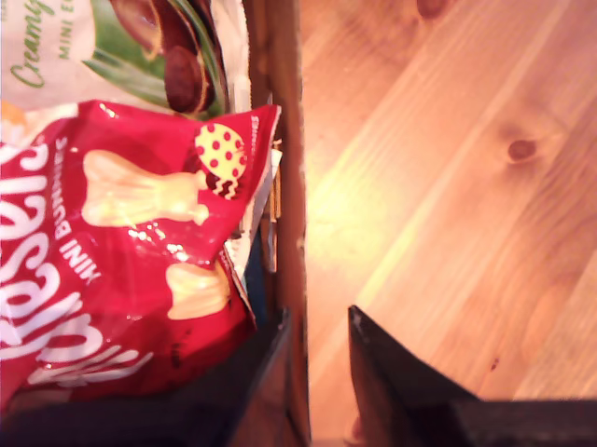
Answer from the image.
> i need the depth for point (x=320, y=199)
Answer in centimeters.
19.9 cm
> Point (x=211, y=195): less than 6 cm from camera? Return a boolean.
false
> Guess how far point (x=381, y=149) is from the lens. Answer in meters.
0.208 m
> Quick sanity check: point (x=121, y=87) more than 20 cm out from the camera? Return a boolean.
false
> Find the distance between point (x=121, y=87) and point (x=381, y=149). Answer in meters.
0.125 m
